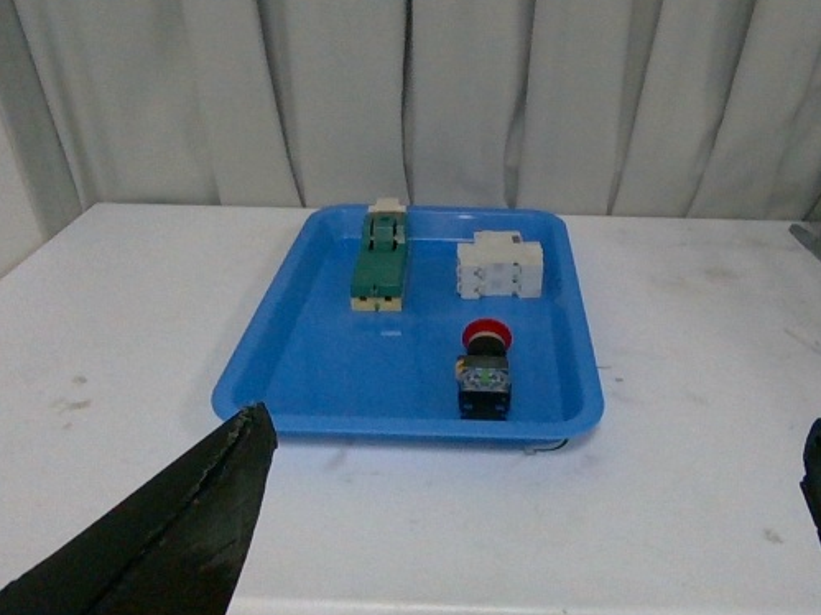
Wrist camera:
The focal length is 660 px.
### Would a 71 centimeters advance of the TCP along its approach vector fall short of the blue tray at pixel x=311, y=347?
No.

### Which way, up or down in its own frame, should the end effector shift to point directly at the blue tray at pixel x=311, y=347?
Down.

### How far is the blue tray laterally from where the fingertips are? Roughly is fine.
13 centimeters to the left.

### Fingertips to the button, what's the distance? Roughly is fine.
36 centimeters.

